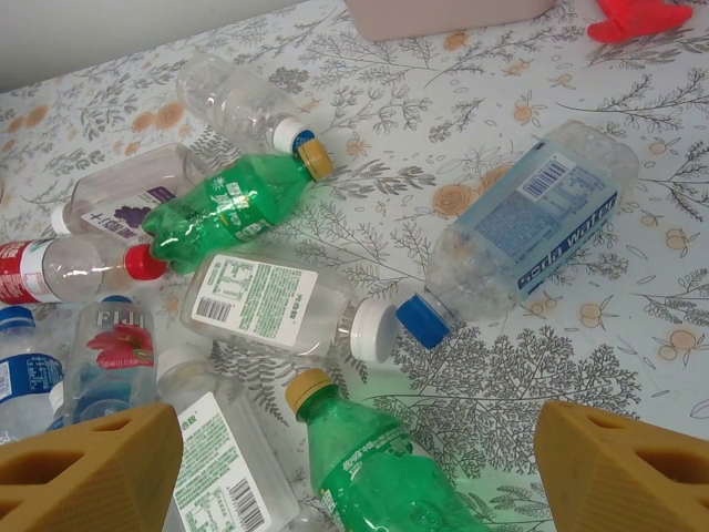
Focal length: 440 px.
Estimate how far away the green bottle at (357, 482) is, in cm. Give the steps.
True size ≈ 5.3 cm
Edges: (329, 506), (410, 440)
Size in pixels = √((410 - 329)² + (506 - 440)²) = 104 px
Depth = focal length · true size / size in pixels = 440 · 5.3 / 104 = 22.4 cm
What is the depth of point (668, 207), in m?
0.271
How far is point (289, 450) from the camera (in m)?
0.296
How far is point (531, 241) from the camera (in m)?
0.242
